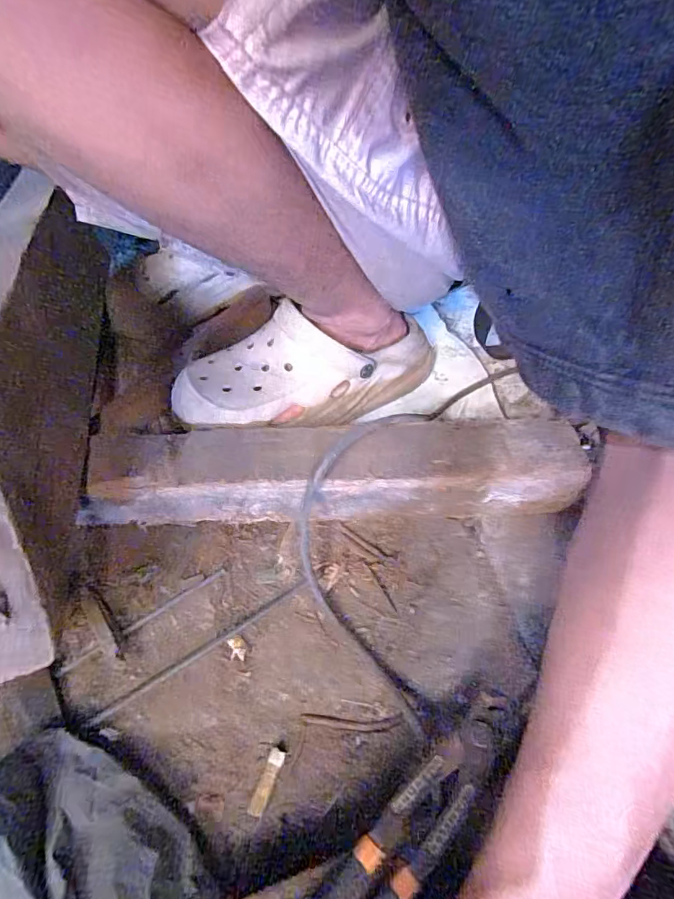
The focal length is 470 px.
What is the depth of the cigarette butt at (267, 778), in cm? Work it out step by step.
Endpoints: (280, 747), (251, 818)
Physical size: about 4.8 cm
Apparent size = sqrt((280 - 251)^2 + (818 - 747)^2) = 77 px
Depth = focal length * physical size / apparent size = 470 * 4.8 / 77 = 29.3 cm
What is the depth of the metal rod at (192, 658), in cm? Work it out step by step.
Endpoints: (92, 723), (304, 585)
Physical size: about 18.9 cm
Apparent size = sqrt((304 - 92)^2 + (723 - 585)^2) = 253 px
Depth = focal length * physical size / apparent size = 470 * 18.9 / 253 = 35.1 cm
